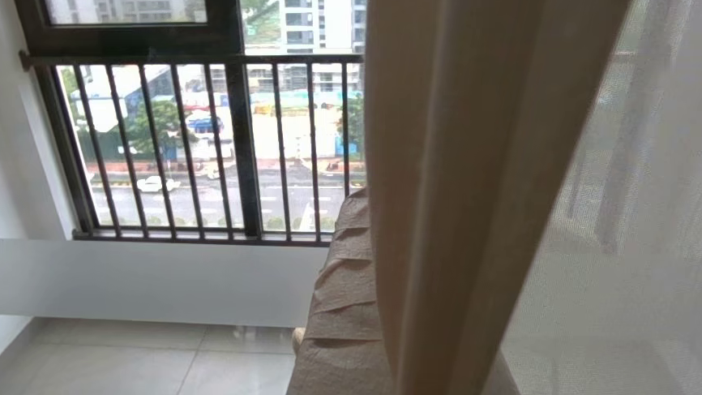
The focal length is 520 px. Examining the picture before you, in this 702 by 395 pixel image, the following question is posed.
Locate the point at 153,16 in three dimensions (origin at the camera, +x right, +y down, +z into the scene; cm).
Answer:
(-64.8, -59.1, 175.2)

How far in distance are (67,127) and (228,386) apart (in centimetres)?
110.7

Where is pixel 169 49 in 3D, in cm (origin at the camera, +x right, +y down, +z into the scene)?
(-60.4, -48.9, 177.7)

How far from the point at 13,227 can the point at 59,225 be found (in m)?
0.15

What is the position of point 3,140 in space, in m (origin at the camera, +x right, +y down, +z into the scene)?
(-1.224, -0.198, 1.843)

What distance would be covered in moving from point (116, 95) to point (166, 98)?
0.18 m

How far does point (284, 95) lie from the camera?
5.870 ft

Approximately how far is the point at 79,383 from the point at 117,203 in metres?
0.68

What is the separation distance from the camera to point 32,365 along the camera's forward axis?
1.87 metres

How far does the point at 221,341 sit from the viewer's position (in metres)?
1.93

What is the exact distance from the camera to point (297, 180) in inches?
74.87

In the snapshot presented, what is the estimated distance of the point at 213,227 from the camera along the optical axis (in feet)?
6.67

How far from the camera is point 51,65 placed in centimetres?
182.1

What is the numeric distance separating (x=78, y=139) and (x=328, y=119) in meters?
0.95

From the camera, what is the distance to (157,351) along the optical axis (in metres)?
1.91

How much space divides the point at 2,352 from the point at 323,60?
5.005 feet

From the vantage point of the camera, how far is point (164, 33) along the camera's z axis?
1758mm

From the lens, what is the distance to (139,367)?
72.38 inches
